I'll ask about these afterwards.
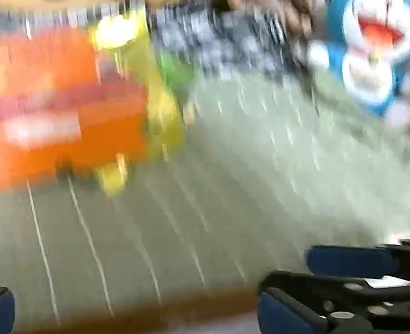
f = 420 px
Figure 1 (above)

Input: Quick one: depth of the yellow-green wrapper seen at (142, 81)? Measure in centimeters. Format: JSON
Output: {"answer_cm": 32.4}
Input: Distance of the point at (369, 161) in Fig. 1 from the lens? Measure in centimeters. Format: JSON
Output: {"answer_cm": 49.3}
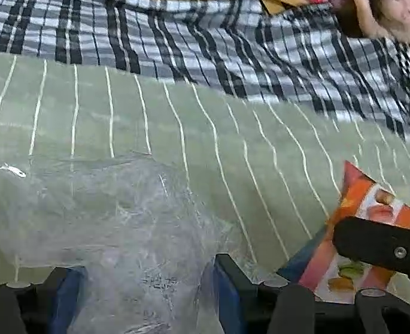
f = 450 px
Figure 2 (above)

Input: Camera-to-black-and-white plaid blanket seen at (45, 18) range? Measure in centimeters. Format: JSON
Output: {"answer_cm": 48.7}
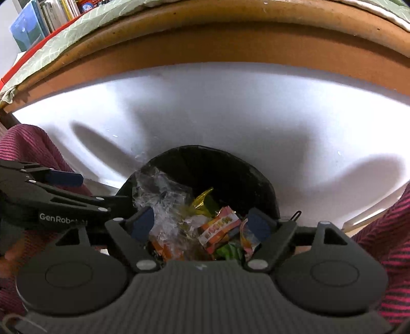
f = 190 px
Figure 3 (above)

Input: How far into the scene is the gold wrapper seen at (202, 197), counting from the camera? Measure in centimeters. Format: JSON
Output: {"answer_cm": 36.3}
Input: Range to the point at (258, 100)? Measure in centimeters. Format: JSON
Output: {"answer_cm": 20.8}
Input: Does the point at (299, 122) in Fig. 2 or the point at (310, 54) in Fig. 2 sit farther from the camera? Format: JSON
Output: {"answer": "point at (310, 54) in Fig. 2"}
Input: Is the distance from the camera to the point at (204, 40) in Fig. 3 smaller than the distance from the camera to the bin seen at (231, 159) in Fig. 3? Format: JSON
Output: {"answer": true}
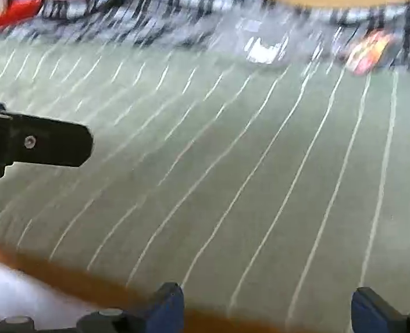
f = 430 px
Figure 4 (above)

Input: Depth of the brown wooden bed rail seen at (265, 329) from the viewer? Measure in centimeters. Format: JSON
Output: {"answer_cm": 20.0}
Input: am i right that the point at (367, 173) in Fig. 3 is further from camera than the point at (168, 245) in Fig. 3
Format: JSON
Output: {"answer": false}
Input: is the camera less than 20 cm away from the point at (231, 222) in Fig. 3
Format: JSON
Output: {"answer": false}
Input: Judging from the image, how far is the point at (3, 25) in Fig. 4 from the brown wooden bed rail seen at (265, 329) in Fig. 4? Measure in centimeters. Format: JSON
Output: {"answer_cm": 78.2}
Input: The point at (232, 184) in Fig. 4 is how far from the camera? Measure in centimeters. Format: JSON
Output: {"answer_cm": 29.3}
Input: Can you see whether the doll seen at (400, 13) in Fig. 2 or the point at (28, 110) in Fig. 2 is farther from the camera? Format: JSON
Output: {"answer": "doll seen at (400, 13) in Fig. 2"}
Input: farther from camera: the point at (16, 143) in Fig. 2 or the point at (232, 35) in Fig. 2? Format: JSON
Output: {"answer": "point at (232, 35) in Fig. 2"}
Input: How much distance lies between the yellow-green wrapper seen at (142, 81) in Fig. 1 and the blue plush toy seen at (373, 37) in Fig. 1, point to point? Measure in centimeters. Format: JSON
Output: {"answer_cm": 47.3}
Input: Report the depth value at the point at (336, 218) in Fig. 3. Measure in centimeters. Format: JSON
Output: {"answer_cm": 40.0}
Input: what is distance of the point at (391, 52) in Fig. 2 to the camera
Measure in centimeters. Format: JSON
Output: {"answer_cm": 62.7}
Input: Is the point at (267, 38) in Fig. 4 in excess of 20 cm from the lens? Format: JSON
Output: {"answer": true}
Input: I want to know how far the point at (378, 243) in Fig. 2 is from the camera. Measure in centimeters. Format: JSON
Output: {"answer_cm": 18.8}
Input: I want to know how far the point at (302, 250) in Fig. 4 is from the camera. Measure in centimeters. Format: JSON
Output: {"answer_cm": 23.6}
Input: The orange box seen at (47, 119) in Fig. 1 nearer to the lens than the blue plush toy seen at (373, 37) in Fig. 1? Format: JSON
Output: {"answer": true}
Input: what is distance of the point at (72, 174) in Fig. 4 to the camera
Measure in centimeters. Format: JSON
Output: {"answer_cm": 32.0}
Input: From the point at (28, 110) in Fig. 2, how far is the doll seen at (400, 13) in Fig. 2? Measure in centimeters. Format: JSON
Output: {"answer_cm": 55.0}
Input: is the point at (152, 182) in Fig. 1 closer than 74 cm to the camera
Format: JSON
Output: {"answer": true}
